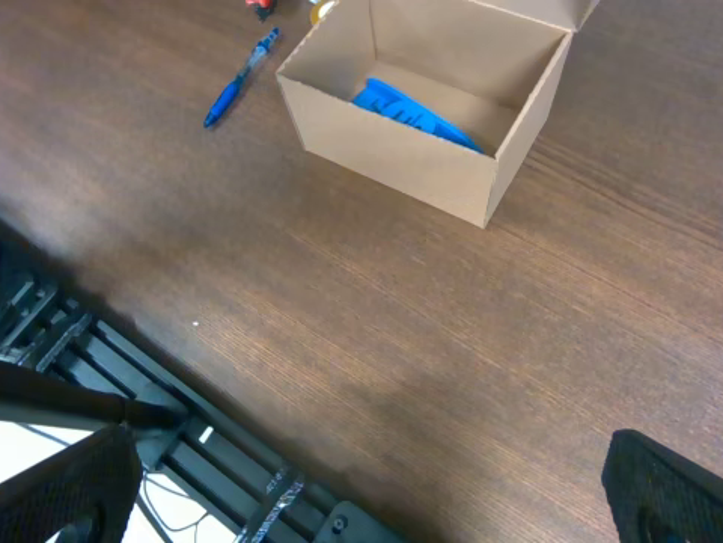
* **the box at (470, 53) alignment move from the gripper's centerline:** 86 mm right, then 66 mm up
